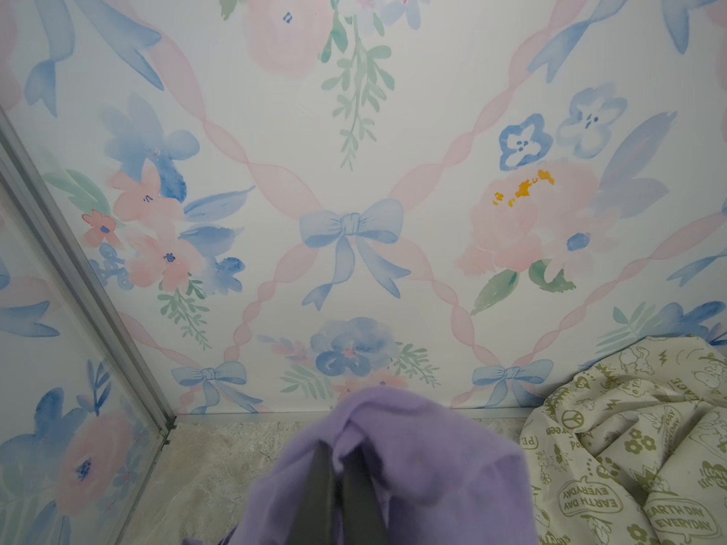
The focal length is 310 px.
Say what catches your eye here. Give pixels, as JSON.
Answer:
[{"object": "lilac cloth", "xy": [426, 462]}]

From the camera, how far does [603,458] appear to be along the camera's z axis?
462 mm

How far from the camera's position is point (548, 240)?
45.9cm

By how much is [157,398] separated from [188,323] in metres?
0.201

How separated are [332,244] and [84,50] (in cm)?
33.4

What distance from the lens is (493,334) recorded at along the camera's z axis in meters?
0.542

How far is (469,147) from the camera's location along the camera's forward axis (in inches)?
15.22

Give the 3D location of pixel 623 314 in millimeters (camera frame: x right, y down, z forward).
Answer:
(418, 64, 536)

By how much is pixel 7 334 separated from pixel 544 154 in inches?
26.84

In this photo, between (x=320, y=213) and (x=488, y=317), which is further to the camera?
(x=488, y=317)

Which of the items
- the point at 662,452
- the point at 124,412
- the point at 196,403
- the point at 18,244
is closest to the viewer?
the point at 18,244

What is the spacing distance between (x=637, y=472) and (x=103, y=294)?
79.0 centimetres

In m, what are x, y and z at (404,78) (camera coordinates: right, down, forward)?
(0.042, -0.198, 0.345)

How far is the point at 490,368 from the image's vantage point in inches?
23.00

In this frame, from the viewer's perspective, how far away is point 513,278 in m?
0.487

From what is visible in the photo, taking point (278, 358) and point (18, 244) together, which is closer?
point (18, 244)

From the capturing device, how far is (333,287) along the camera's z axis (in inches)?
18.62

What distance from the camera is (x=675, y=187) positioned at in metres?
0.430
